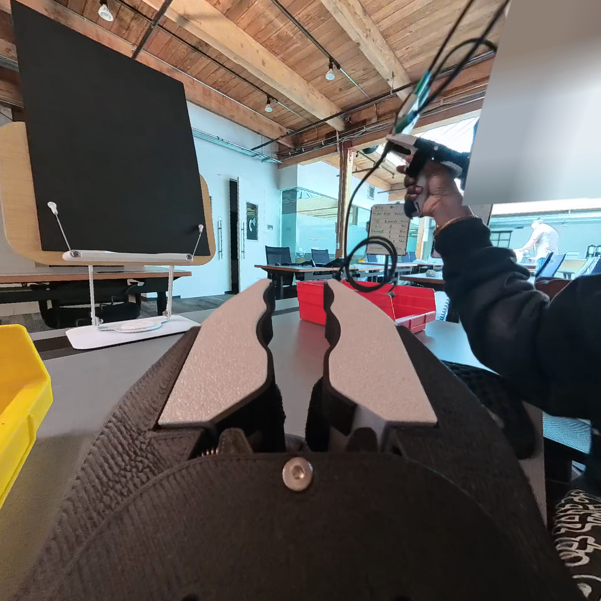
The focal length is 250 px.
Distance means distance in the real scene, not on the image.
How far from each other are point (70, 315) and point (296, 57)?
399.0cm

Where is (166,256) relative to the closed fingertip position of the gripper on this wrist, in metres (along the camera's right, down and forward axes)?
(-0.279, -0.082, 0.383)

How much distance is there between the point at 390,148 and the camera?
1.566ft

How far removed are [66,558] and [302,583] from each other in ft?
0.131

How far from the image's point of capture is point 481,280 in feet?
1.200

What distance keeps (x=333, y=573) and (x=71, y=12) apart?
16.028ft

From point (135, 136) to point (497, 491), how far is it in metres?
0.720

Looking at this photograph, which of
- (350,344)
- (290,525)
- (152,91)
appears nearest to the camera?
(290,525)

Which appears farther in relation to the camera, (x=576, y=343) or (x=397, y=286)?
(x=397, y=286)

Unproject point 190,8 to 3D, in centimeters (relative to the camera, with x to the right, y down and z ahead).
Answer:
(-110.0, -292.5, 252.7)

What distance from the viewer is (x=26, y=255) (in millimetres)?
401

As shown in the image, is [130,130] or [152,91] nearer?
[130,130]

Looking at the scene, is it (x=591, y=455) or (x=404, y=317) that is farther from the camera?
(x=404, y=317)

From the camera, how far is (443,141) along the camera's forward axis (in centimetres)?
463.8

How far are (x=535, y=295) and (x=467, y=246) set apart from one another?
109 millimetres

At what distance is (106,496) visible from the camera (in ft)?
0.163

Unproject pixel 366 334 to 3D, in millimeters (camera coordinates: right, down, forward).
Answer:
(23, 12, 89)

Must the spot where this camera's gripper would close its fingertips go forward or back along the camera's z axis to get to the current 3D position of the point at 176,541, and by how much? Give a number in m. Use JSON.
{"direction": "back", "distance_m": 0.102}

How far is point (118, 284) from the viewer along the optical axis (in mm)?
1565

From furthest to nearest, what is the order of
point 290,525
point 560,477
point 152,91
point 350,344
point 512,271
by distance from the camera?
point 152,91, point 512,271, point 560,477, point 350,344, point 290,525

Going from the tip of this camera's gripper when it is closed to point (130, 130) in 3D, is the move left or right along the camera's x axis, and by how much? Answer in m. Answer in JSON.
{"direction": "left", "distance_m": 0.352}

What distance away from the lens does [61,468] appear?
19.7 cm

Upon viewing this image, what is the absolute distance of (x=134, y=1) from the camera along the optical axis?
2.640m

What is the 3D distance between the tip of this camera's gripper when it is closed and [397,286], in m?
0.590

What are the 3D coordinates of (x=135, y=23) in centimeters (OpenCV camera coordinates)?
(-190.2, -319.5, 290.9)

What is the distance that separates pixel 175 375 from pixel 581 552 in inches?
9.84

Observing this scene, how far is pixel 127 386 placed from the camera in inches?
12.65
